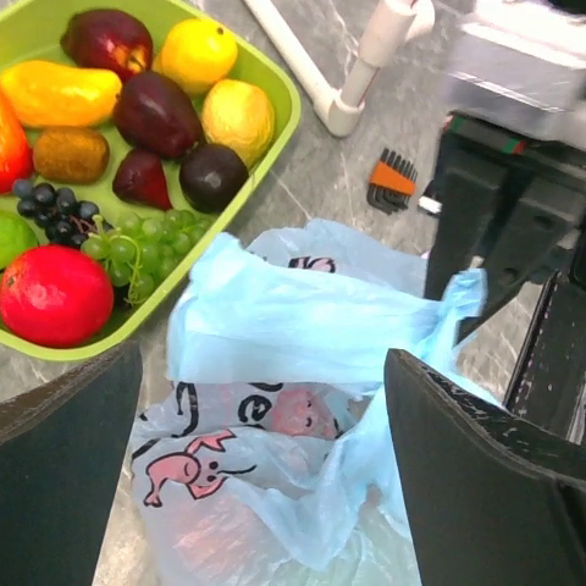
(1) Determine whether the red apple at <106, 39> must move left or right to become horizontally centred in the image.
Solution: right
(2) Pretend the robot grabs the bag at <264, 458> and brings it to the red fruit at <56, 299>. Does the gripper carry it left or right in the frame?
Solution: left
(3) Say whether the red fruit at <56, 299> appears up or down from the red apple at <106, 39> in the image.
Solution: down
